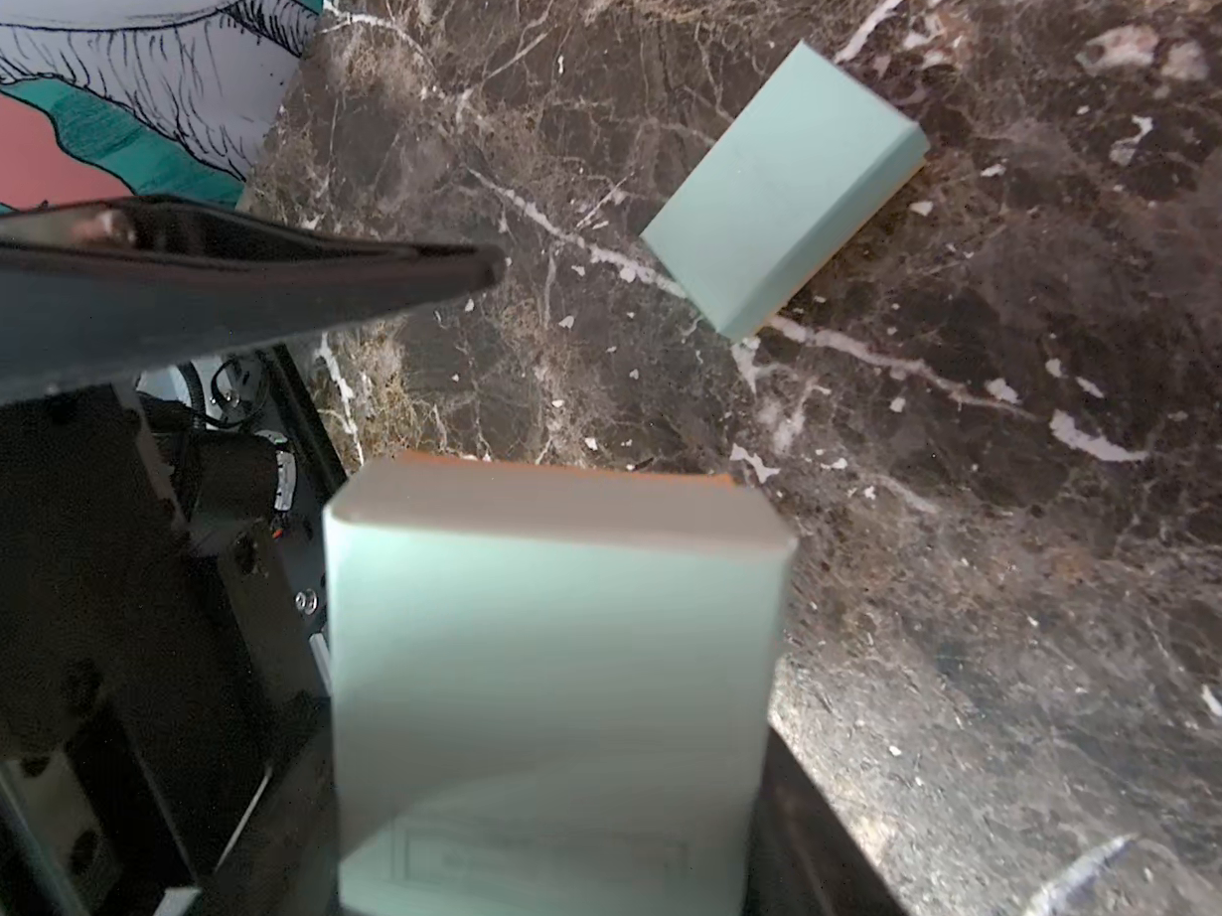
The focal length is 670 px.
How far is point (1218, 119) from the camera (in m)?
0.172
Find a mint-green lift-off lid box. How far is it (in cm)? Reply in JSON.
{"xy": [818, 153], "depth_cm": 21.2}
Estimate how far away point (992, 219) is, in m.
0.202
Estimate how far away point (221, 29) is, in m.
0.562
